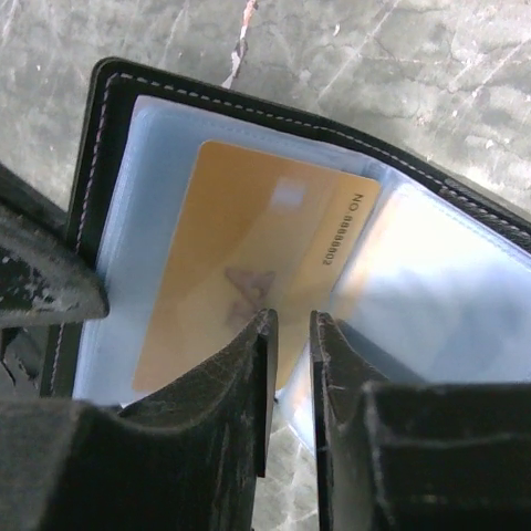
- How far from the tips of my gripper is the card holder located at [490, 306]?
- 0.058 metres in a straight line.
- Determine the left-right offset of the tan-orange credit card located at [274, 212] from the fingertips.
- For the tan-orange credit card: 0.004 metres left.
- How far must I push the gripper forward so the fingertips line up with the tan-orange credit card?
- That'd be 0.011 metres.
